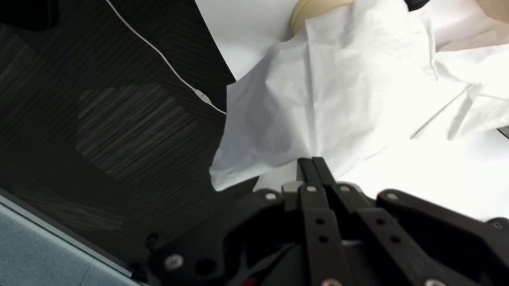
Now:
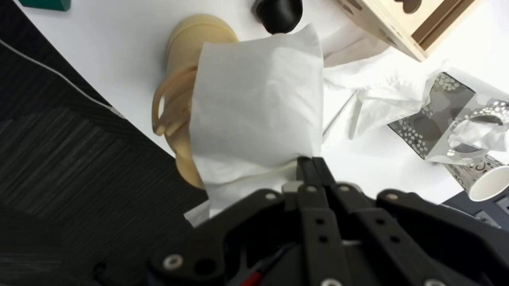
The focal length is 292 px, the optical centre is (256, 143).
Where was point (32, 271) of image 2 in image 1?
[98, 226]
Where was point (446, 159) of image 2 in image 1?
out of view
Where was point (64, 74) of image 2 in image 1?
[163, 54]
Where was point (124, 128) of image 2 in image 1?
[202, 111]
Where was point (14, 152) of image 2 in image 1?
[109, 117]
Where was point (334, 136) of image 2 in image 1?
[429, 135]
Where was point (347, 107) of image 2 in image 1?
[454, 103]
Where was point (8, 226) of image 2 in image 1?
[89, 181]
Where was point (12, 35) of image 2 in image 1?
[131, 14]
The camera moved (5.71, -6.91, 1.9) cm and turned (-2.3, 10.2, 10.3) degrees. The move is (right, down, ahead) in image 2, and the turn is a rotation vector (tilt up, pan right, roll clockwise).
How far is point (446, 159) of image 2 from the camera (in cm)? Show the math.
Same point in image 1: out of view, so can't triangulate
Depth ≈ 43.6 cm
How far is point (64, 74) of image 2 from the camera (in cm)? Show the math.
Same point in image 1: (163, 54)
Lens distortion: small
With the camera's turn undone = (163, 54) rotated by (2.3, -10.2, -10.3) degrees = (83, 58)
Shift in x = 83 − 64 = 19 px
Pixels from centre = 83 − 256 = -173 px
Depth = (focal length × move right − pixels from centre × move ahead) ÷ shift = (292 × 5.71 − (-173) × 1.9) ÷ 19 = (1667.32 − (-328.7)) ÷ 19 = 1996.02 ÷ 19 = 105.1 cm
